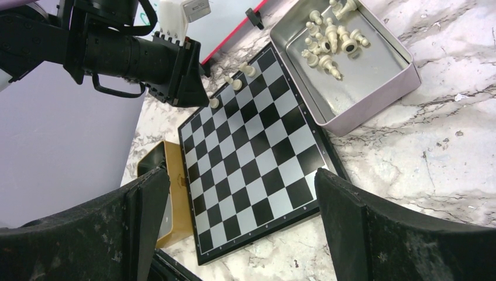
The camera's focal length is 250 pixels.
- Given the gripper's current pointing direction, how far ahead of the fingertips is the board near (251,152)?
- Roughly 160 millimetres.
